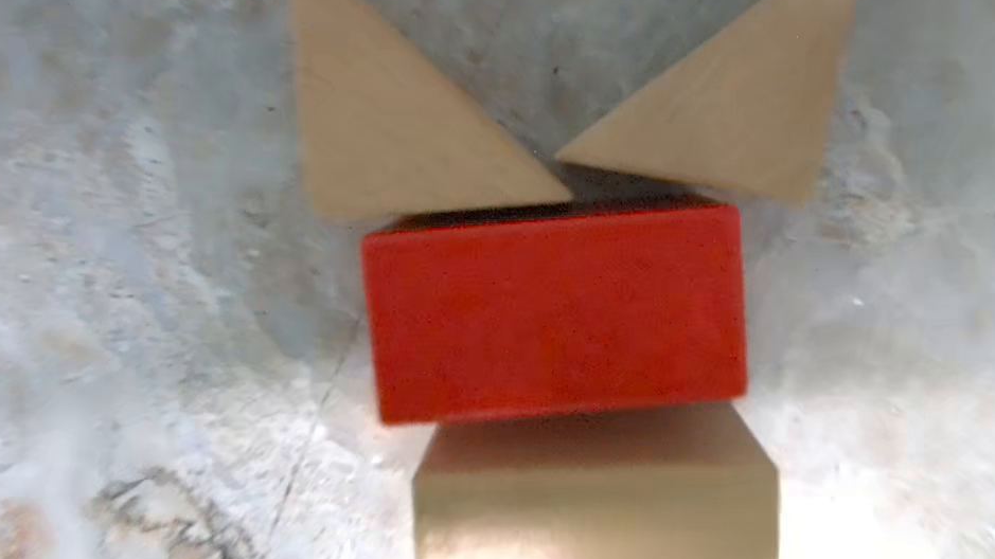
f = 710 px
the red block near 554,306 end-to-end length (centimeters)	6
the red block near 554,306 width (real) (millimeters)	30
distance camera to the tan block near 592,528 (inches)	5
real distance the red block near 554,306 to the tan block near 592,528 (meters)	0.04
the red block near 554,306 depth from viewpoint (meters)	0.11
